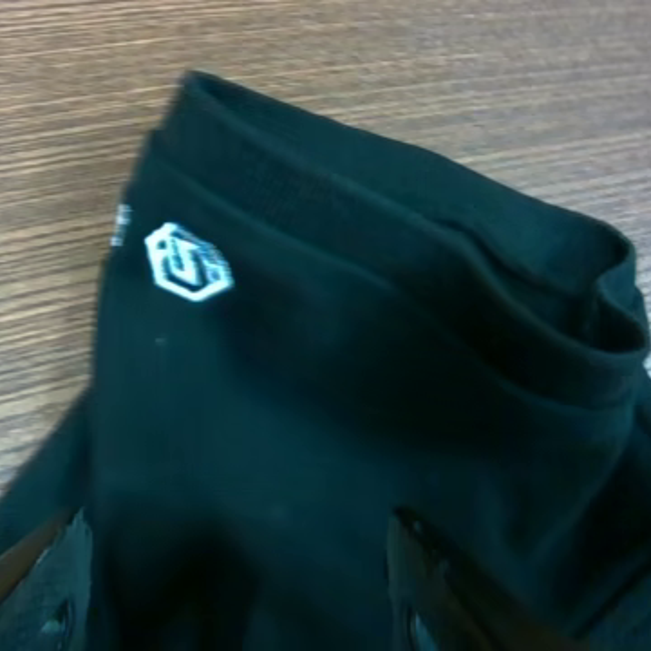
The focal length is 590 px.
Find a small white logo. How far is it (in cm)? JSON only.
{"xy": [188, 266], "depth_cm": 13.9}
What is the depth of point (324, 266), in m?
0.144
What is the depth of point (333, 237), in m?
0.146
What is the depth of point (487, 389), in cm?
14.3
